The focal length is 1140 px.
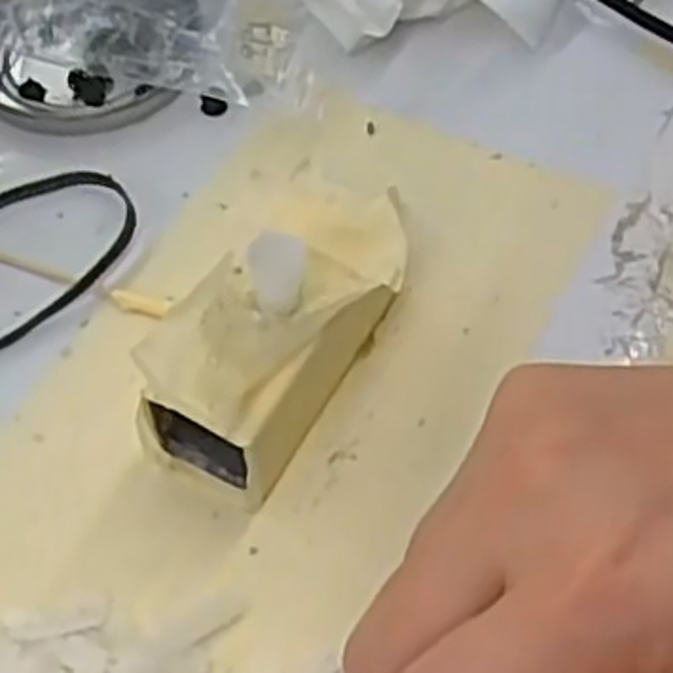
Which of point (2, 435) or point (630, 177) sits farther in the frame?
point (630, 177)

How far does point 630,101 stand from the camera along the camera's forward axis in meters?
0.37

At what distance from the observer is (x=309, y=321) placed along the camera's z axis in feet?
0.90

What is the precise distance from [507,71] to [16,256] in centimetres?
17.0

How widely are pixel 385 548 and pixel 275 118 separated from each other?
14.1cm

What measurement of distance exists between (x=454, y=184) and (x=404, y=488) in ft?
0.34

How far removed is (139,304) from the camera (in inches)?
12.53

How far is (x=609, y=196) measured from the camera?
13.46 inches

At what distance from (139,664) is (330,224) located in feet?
0.38

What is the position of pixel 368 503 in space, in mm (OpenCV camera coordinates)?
(8, 41, 286)

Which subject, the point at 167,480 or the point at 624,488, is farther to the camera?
the point at 167,480

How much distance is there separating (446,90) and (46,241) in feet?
0.45

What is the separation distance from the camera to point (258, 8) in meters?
0.38

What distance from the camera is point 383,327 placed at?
0.32 metres

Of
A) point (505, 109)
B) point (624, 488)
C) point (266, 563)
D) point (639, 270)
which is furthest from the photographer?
point (505, 109)

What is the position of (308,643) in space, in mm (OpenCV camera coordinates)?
(-6, 69, 265)

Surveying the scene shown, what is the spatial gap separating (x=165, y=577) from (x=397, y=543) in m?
0.06

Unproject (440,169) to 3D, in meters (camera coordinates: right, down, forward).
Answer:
(0.032, -0.052, 0.350)

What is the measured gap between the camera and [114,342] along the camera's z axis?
0.31m

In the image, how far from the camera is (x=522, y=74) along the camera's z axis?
375 millimetres

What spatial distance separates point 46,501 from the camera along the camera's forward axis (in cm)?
28.7

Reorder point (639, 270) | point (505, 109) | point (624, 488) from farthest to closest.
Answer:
point (505, 109)
point (639, 270)
point (624, 488)

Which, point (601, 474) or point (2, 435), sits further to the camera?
point (2, 435)
